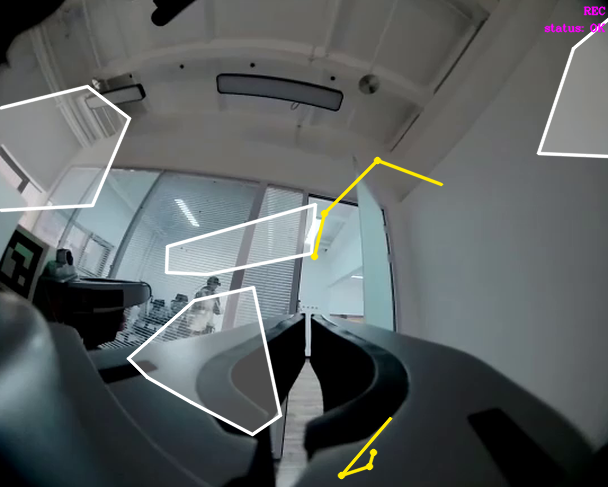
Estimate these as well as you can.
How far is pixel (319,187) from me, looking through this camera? about 1.71m
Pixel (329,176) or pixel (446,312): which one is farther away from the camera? pixel (329,176)
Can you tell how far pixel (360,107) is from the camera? about 1.86m
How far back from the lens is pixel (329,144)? about 2.06m
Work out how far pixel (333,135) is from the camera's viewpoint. about 2.17m
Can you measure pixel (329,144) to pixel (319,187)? about 0.84m
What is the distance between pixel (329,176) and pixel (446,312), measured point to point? about 1.73m
